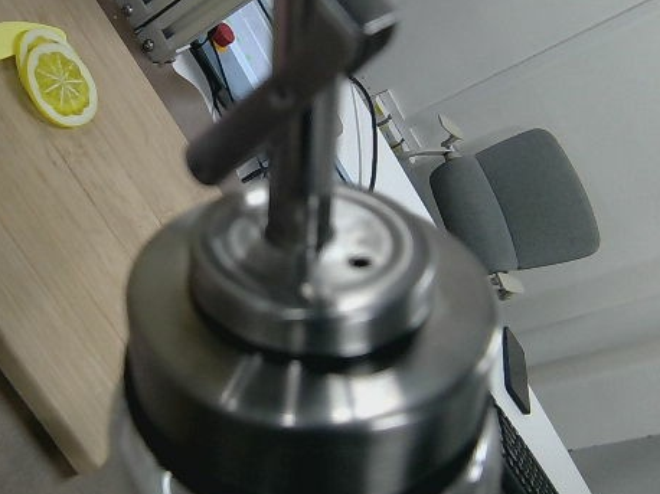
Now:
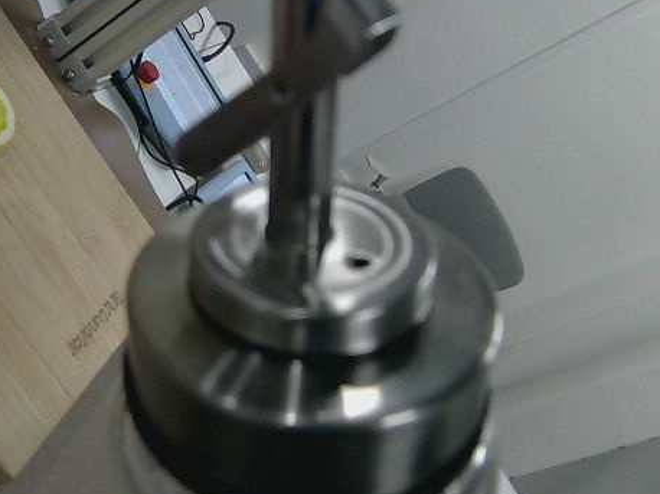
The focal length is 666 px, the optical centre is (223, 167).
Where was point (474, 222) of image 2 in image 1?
[550, 187]
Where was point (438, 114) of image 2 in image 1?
[517, 72]
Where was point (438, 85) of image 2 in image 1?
[518, 41]
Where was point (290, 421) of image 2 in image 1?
moved
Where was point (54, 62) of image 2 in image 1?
[133, 32]
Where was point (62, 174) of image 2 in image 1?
[143, 152]
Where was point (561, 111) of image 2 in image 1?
[652, 71]
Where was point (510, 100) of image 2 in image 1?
[597, 58]
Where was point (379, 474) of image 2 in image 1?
moved
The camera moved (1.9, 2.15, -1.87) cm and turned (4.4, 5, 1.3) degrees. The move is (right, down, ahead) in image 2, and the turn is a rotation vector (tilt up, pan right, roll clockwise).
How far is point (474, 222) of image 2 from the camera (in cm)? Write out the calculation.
Match in image 1: (550, 187)
Lens distortion: small
Corrected for the turn = (550, 187) rotated by (-4.4, -5, -1.3) degrees = (483, 230)
Parallax in x = 483 - 474 = 9 px, too small to triangulate
Estimated depth ≈ 218.6 cm
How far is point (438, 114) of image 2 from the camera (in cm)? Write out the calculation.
Match in image 1: (517, 72)
Lens distortion: small
Corrected for the turn = (517, 72) rotated by (-4.4, -5, -1.3) degrees = (446, 120)
Parallax in x = 446 - 438 = 8 px, too small to triangulate
Estimated depth ≈ 237.7 cm
